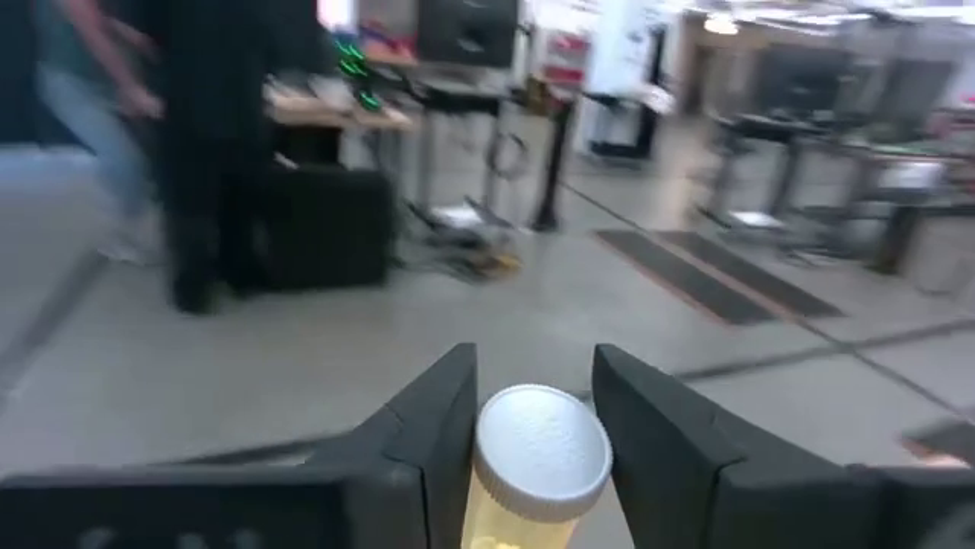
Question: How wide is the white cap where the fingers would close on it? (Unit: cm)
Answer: About 2.5cm

